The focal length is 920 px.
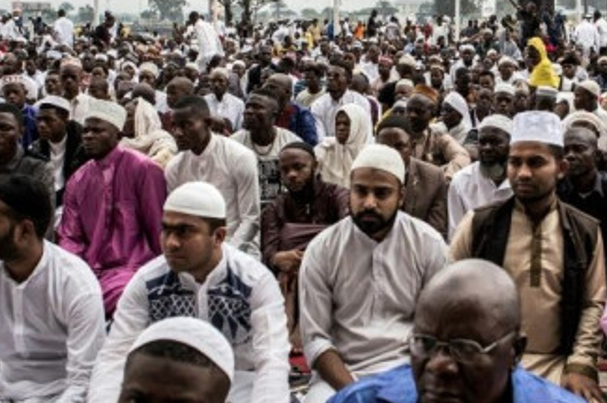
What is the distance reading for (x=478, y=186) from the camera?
6520 mm

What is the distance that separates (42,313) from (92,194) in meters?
1.60

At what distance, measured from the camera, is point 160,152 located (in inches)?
315

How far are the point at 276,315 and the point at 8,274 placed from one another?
1.21m

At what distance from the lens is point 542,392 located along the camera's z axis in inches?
93.5

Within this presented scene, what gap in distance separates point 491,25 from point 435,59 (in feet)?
50.8

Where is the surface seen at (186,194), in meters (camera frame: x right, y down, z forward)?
(-0.51, -0.04, 4.17)

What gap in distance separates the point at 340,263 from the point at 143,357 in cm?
229

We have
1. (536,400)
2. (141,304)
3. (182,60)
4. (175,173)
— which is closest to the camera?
(536,400)

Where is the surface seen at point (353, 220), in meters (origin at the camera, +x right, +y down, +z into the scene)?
(0.25, 0.09, 4.64)

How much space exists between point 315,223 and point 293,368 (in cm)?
88

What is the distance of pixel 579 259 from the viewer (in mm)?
4398

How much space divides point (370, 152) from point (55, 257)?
1.52 m

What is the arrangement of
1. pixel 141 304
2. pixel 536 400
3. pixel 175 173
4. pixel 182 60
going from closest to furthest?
pixel 536 400, pixel 141 304, pixel 175 173, pixel 182 60

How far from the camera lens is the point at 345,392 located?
246 cm

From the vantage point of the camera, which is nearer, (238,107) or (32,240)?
(32,240)

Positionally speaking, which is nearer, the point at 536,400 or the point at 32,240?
the point at 536,400

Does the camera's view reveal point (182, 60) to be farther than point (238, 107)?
Yes

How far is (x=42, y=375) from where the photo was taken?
14.6 feet

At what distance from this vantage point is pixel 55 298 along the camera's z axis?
4290 mm

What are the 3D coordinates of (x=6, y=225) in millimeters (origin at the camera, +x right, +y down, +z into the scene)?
(-1253, 92, 4150)

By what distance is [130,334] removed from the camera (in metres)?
4.20

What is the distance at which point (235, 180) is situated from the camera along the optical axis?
6.66 meters
